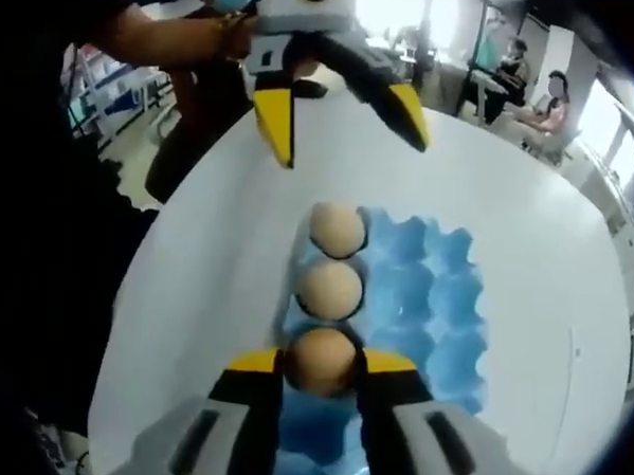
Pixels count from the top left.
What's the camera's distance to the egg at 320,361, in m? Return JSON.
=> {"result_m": 0.095}
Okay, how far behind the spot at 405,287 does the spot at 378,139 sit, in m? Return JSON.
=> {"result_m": 0.152}
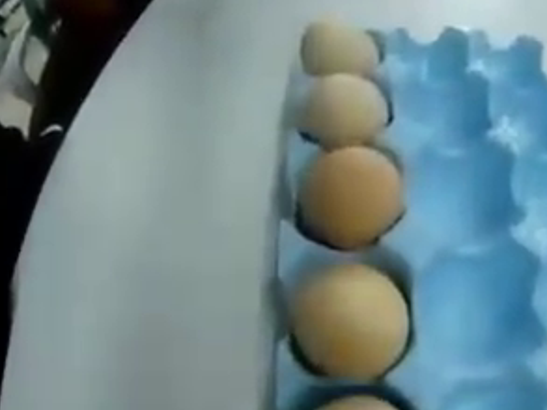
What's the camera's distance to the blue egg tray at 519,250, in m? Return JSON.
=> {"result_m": 0.119}
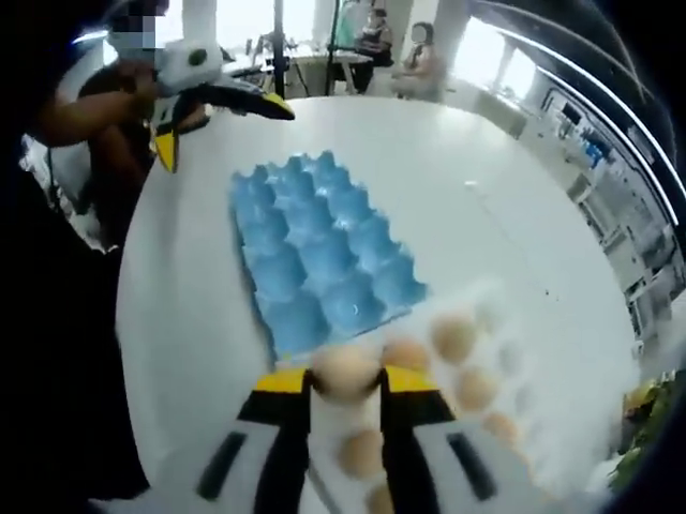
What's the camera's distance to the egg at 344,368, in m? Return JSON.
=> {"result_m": 0.098}
